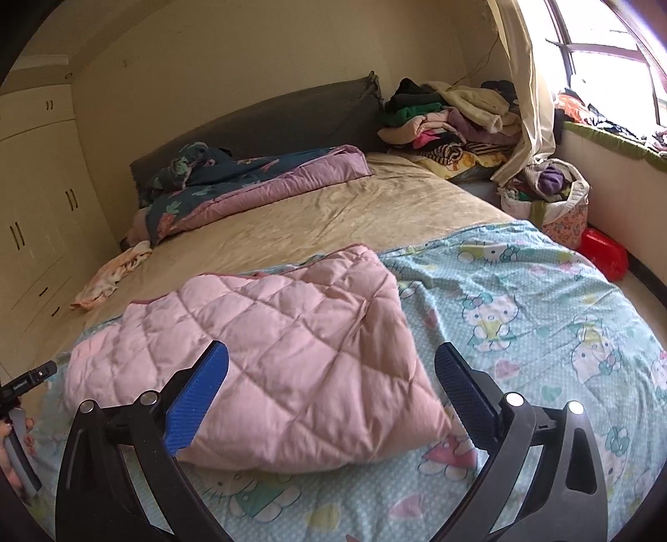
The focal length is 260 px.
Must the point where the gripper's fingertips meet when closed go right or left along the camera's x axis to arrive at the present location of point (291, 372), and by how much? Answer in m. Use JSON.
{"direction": "left", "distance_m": 0.036}

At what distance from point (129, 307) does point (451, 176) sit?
58.70 inches

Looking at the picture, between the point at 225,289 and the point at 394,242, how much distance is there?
35.9 cm

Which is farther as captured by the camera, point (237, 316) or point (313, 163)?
point (313, 163)

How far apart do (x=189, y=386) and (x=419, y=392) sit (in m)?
0.160

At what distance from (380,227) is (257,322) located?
441 millimetres

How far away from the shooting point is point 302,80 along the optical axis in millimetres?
1579

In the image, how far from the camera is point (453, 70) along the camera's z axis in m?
1.544

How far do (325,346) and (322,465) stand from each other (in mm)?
107

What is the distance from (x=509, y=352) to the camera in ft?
0.790

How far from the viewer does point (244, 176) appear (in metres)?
1.184

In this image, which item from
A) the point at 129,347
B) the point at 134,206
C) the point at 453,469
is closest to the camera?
the point at 453,469

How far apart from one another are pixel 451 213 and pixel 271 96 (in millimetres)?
1792

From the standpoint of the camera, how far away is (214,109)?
5.252 ft

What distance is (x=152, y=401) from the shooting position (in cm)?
6.2

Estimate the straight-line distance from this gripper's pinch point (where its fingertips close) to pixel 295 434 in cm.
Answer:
9.7

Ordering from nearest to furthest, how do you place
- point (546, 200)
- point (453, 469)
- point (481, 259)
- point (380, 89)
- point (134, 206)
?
point (453, 469) → point (481, 259) → point (546, 200) → point (380, 89) → point (134, 206)

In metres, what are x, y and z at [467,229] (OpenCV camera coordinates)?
(0.290, -0.097, 0.491)

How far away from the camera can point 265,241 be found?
0.720 meters

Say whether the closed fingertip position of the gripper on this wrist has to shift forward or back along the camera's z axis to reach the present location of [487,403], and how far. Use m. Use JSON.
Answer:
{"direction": "back", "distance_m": 0.065}

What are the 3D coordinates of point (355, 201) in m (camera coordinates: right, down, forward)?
(0.078, -0.240, 0.817)

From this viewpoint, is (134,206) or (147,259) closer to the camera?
(147,259)

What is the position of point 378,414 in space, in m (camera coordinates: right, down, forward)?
(0.034, 0.104, 0.167)

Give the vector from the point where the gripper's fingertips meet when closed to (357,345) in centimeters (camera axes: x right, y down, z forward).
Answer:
(2.1, 2.6, 9.2)

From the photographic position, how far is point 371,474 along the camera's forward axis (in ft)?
0.588

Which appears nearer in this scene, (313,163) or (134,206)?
(313,163)

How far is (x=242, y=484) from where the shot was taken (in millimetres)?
185
